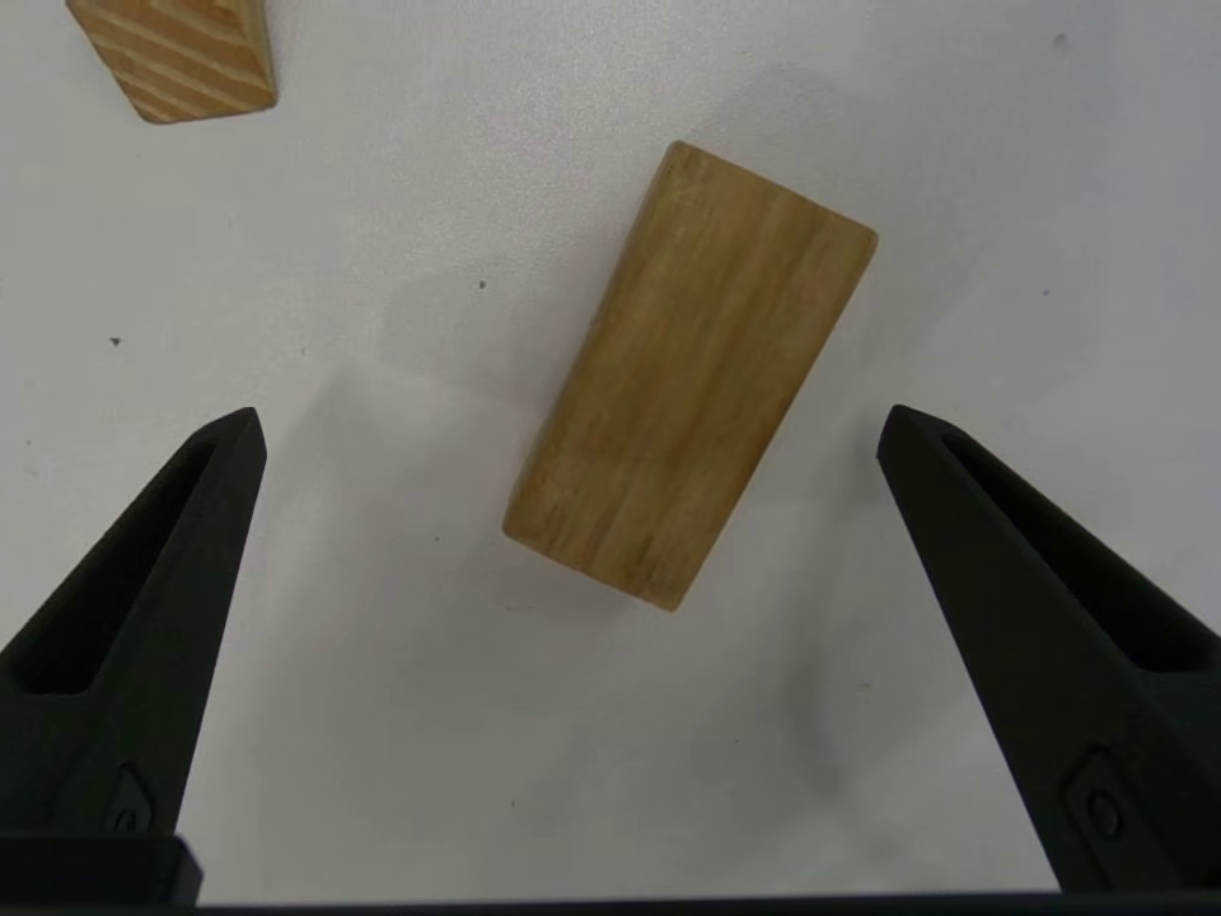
> How long is the arched block at column 692, row 375 physically?
[A] 24.1 cm
[B] 48.7 cm
[C] 5.9 cm
[D] 12.0 cm
C
> Find the real distance, not the image one, between the arched block at column 692, row 375 and the triangle block at column 178, row 57.
[A] 6.1 cm
[B] 23.3 cm
[C] 14.9 cm
[D] 9.5 cm
D
> How far is the arched block at column 692, row 375 from where the picture was taken?
[A] 16.2 cm
[B] 11.2 cm
B
> How far back from the lens is the triangle block at column 178, row 57?
[A] 22.4 cm
[B] 12.9 cm
B
> Can I get the width of the arched block at column 692, row 375?
[A] 0.9 cm
[B] 5.2 cm
[C] 2.9 cm
[D] 1.6 cm
C
